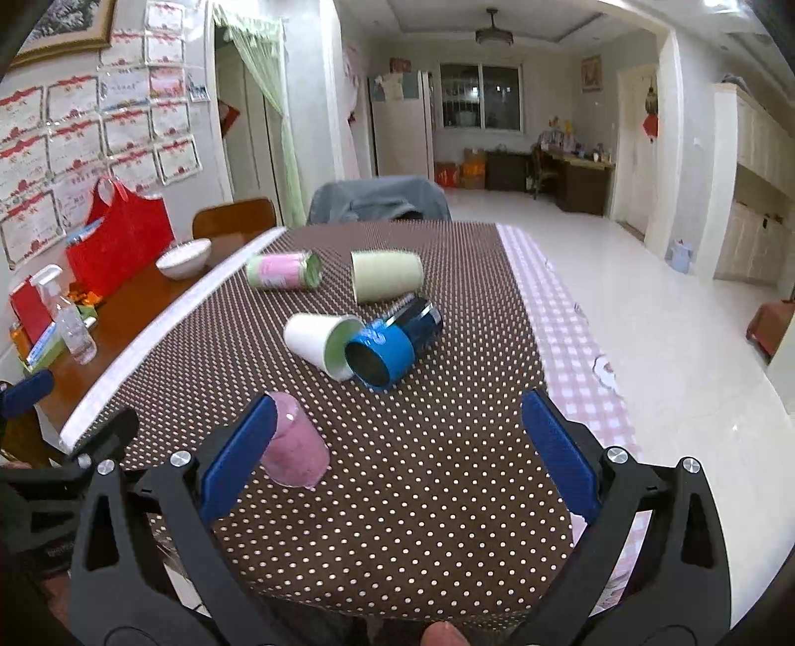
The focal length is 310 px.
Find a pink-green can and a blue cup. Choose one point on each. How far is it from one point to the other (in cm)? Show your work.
Pink-green can: pixel (299, 270), depth ≈ 49.1 cm
Blue cup: pixel (382, 353), depth ≈ 29.5 cm
Offset across the image ≈ 18.3 cm
Depth offset = 49.1 − 29.5 = 19.6 cm
Straight-line distance = √(offset across the image² + depth offset²) = √(18.3² + 19.6²) = 26.8 cm
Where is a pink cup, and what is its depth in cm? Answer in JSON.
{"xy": [296, 458], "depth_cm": 21.7}
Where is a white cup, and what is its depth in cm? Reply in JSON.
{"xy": [316, 337], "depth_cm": 32.6}
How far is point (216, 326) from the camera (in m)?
0.449
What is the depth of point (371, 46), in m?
2.923
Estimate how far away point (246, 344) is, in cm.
40.7
